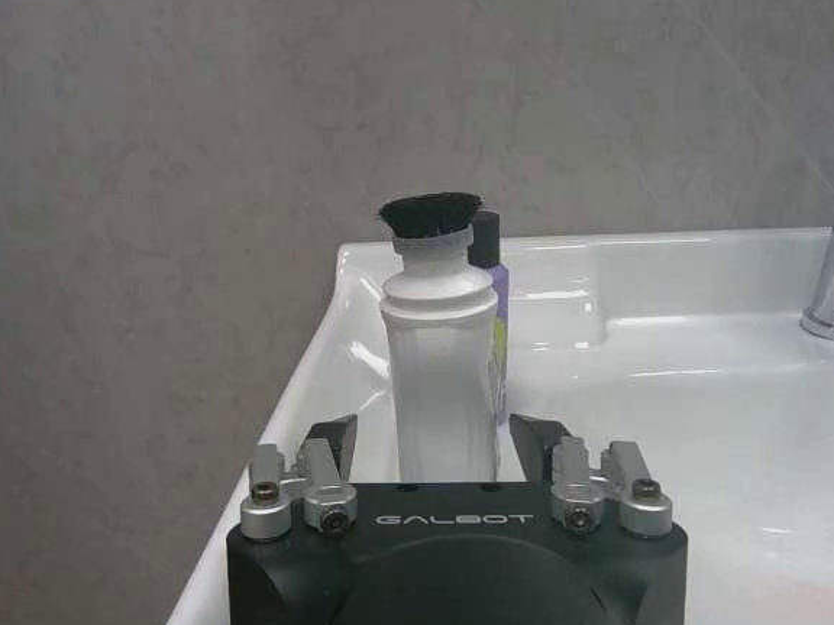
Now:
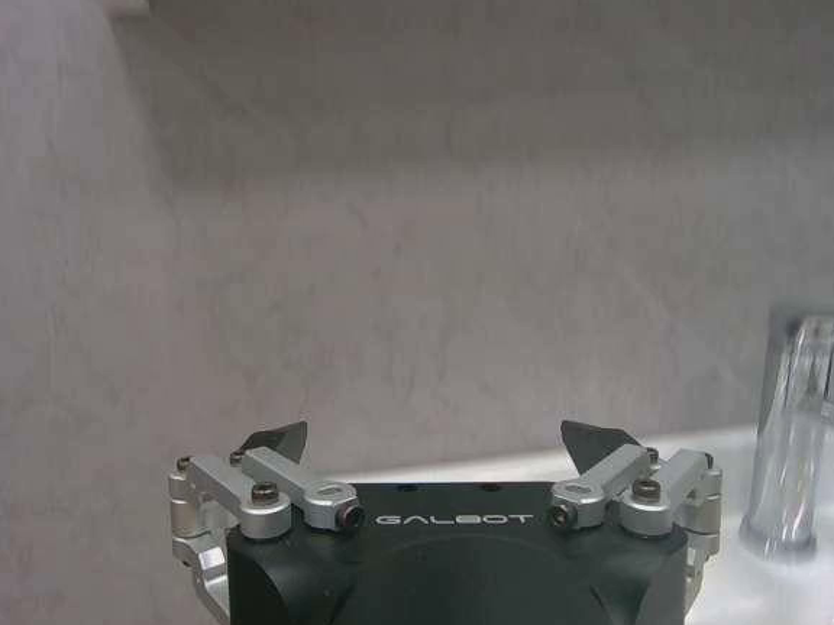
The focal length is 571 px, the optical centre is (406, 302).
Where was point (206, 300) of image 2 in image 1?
[288, 56]
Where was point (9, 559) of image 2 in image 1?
[120, 294]
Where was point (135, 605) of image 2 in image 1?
[223, 346]
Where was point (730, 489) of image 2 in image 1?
[795, 278]
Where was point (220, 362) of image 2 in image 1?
[300, 121]
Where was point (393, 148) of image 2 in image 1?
out of view
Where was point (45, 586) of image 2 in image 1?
[149, 322]
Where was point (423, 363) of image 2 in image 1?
[493, 133]
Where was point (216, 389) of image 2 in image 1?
[296, 148]
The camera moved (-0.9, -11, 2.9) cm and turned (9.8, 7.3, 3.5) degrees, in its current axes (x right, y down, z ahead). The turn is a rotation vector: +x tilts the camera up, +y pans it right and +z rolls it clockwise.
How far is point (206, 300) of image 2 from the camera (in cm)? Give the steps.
In image 1: (288, 56)
Lens distortion: small
Corrected for the turn = (288, 56) rotated by (-9.8, -7.3, -3.5) degrees = (207, 168)
Disparity in y = 168 - 300 = -132 px
Pixels from centre = 168 - 302 = -134 px
Depth = (focal length * move down - pixels from centre * move ahead) / disparity = (571 * (-11) - (-134) * 2.9) / (-132) = (-6281 - (-388.6)) / (-132) = -5892.4 / (-132) = 44.6 cm
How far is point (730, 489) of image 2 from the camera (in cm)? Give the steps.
In image 1: (795, 278)
Lens distortion: small
Corrected for the turn = (795, 278) rotated by (-9.8, -7.3, -3.5) degrees = (699, 354)
Disparity in y = 354 - 489 = -135 px
Pixels from centre = 354 - 302 = 52 px
Depth = (focal length * move down - pixels from centre * move ahead) / disparity = (571 * (-11) - 52 * 2.9) / (-135) = (-6281 - 150.8) / (-135) = -6431.8 / (-135) = 47.6 cm
